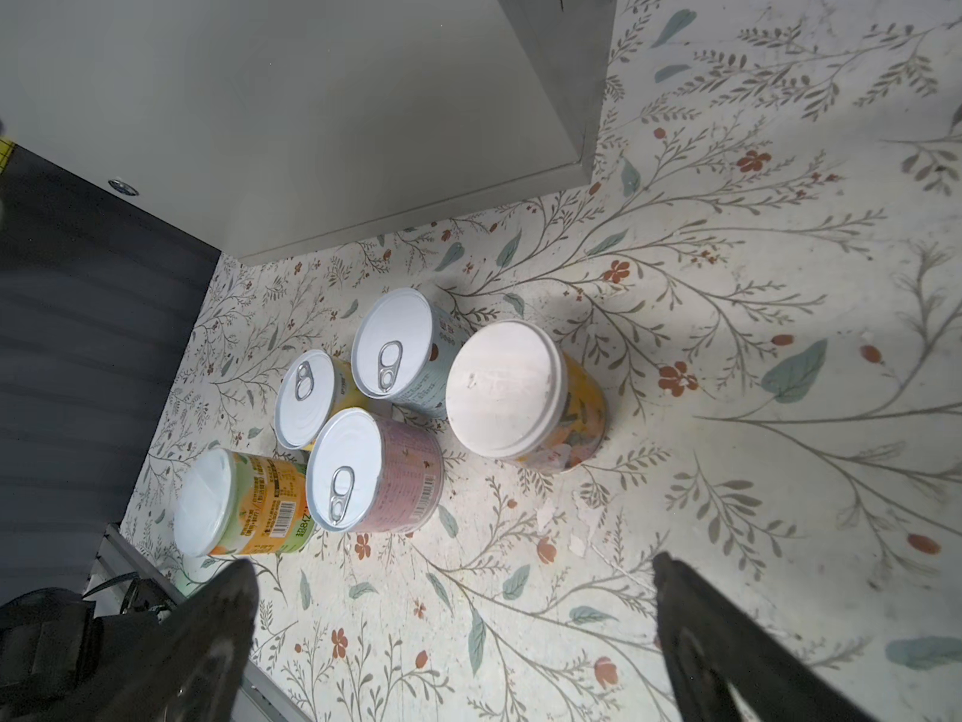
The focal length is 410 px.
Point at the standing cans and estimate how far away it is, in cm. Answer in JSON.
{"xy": [378, 462], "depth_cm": 24.7}
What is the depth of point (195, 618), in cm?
7.4
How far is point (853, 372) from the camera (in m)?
0.178
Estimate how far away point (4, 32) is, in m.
0.280
